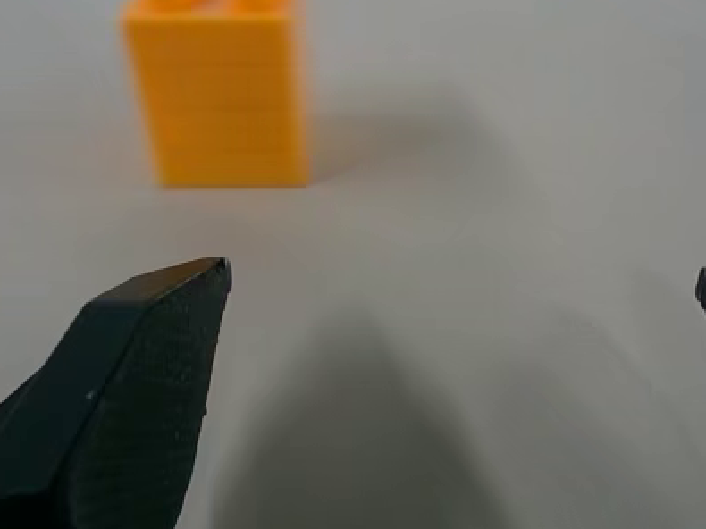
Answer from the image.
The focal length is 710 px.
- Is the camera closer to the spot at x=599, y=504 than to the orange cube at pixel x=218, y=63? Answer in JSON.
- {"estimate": true}
